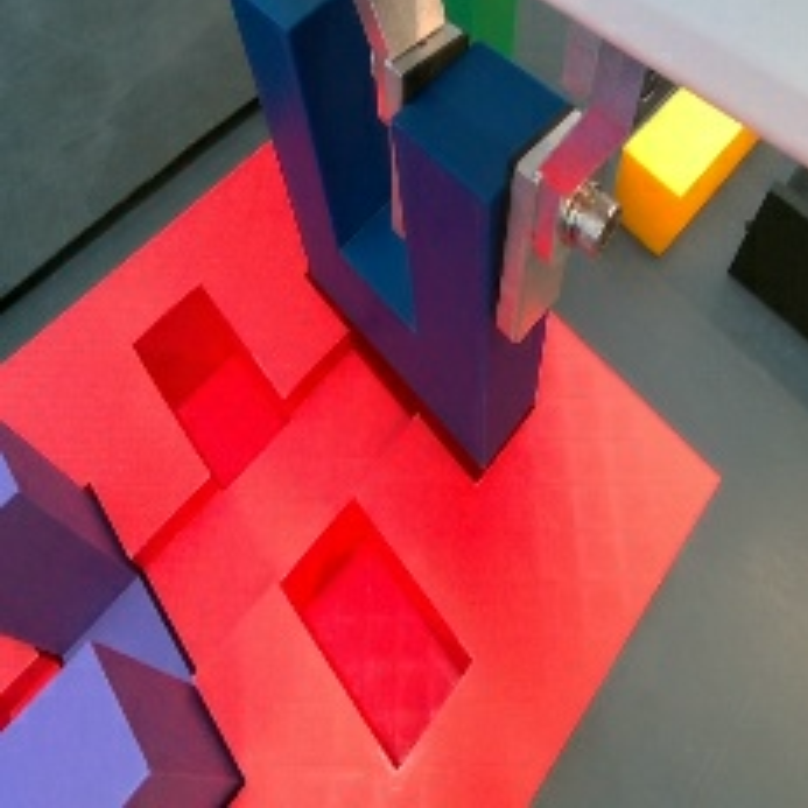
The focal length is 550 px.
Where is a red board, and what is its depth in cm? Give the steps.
Pixel: (299, 498)
Endpoints: (106, 280), (572, 729)
Size in the image = √((572 − 106)² + (729 − 280)²) = 647 px
Real size ≈ 23.1 cm
Distance = focal length × real size ÷ size in the image = 550 × 23.1 ÷ 647 = 19.6 cm
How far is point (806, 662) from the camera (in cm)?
22.3
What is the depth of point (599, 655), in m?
0.177
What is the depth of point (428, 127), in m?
0.122
